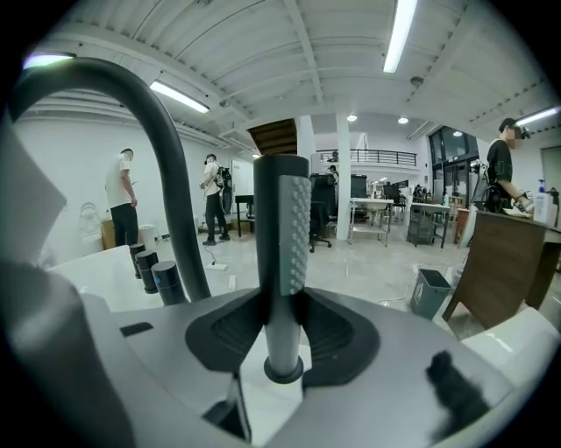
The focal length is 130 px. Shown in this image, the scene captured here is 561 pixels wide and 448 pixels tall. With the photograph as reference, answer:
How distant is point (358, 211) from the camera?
8.758ft

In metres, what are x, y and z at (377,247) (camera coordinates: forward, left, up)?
(1.986, -1.621, -0.413)

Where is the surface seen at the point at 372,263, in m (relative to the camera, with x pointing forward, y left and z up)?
(1.460, -1.127, -0.516)

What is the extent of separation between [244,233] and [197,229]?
1.23m

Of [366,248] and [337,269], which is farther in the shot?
[366,248]

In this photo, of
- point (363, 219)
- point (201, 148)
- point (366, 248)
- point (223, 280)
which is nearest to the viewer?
point (223, 280)

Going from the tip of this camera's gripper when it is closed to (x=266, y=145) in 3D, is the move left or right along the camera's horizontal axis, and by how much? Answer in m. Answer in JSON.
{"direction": "left", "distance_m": 0.492}

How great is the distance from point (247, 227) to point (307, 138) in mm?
2915

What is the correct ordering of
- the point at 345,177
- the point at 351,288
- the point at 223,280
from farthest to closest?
1. the point at 345,177
2. the point at 223,280
3. the point at 351,288

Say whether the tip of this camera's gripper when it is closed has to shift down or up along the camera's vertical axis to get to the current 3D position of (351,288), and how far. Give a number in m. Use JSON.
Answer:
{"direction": "down", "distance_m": 0.547}

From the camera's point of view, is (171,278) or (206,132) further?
(206,132)

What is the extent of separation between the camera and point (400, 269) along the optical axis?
4.109ft

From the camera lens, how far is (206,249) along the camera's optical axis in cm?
205.3

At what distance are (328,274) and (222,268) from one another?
1206 mm

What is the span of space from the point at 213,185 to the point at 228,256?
4.549 ft

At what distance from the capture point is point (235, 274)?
53.63 inches

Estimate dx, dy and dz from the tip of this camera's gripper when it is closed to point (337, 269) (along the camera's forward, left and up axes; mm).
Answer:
(1316, -638, -478)

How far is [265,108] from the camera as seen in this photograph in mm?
2458

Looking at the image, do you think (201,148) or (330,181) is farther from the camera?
(201,148)

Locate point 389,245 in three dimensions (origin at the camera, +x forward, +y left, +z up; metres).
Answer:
(2.000, -1.921, -0.401)

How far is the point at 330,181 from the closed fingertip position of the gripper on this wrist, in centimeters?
230.8

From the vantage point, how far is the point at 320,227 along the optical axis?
75.15 inches

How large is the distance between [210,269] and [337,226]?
87.85 inches

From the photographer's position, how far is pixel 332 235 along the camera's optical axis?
106.29 inches

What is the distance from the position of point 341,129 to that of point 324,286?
2716 millimetres

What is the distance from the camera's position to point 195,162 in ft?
10.34

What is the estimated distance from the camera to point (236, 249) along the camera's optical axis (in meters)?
2.08
